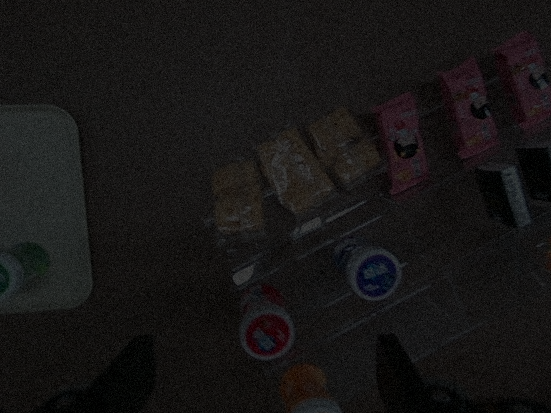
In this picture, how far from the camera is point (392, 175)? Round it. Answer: about 19 inches
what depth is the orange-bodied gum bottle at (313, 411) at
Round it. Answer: about 13 inches
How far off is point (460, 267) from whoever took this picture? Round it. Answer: about 23 inches
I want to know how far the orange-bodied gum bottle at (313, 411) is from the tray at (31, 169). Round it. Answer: about 18 inches
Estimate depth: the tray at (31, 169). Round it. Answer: about 20 inches
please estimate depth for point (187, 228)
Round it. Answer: about 21 inches
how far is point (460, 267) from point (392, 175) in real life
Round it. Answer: about 8 inches
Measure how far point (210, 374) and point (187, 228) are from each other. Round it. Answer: about 9 inches
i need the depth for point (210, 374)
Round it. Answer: about 22 inches
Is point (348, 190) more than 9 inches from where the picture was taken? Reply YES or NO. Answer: YES
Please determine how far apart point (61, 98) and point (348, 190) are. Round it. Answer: about 15 inches
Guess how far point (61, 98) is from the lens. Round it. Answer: about 20 inches
